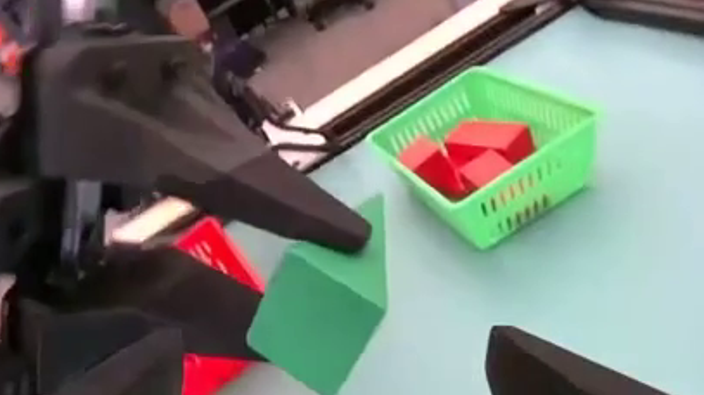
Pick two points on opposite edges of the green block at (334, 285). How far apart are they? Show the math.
Real size ~ 2.6 cm
Edge pixels: (284, 255), (383, 315)
Apparent size = sqrt((383 - 284)**2 + (315 - 255)**2) = 116 px
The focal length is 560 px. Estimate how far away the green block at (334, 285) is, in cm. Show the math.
Distance = focal length * real size / apparent size = 560 * 2.6 / 116 = 12.6 cm
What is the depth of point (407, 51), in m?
0.668
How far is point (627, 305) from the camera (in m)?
0.300
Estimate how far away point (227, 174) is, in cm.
13.1
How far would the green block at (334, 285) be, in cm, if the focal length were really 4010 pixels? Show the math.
Distance = focal length * real size / apparent size = 4010 * 2.6 / 116 = 89.9 cm
